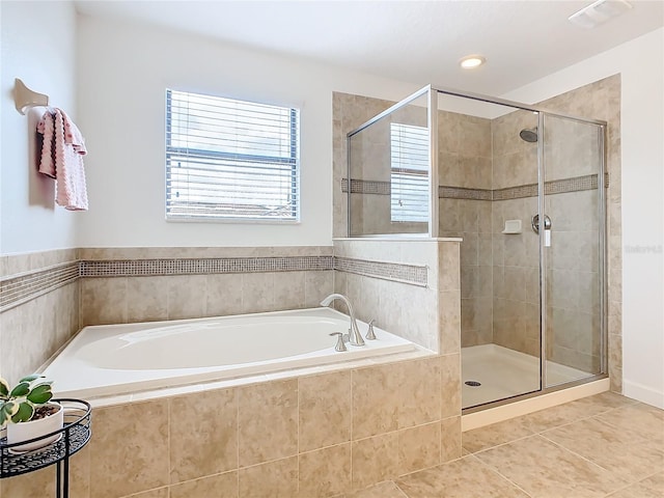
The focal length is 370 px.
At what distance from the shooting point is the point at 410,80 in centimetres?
323

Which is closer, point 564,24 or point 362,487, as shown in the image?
point 362,487

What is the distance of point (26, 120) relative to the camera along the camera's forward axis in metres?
1.50

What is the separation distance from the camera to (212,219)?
261 cm

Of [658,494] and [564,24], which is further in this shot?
[564,24]

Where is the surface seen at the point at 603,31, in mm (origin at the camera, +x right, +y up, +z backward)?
(1802, 1444, -2463)

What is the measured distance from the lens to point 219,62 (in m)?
2.63

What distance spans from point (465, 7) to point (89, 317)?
9.78 feet

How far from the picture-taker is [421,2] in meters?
2.16

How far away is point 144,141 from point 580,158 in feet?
10.1

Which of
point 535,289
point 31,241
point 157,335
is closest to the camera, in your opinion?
point 31,241

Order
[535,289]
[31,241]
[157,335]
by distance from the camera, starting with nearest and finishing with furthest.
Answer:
[31,241]
[157,335]
[535,289]

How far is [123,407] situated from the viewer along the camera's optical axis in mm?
1323

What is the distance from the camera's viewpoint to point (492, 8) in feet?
7.22

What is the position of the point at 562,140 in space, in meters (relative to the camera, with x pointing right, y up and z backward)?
(1.68, 0.79, -2.70)

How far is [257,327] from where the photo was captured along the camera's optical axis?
249 centimetres

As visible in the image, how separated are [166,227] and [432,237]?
5.69ft

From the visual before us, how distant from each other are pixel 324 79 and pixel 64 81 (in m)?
1.72

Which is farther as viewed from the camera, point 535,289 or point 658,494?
point 535,289

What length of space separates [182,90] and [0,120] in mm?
1428

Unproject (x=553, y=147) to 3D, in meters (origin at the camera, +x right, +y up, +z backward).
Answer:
(1.60, 0.73, -2.67)

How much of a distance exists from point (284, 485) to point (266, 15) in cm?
253

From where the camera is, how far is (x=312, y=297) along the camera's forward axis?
294 cm
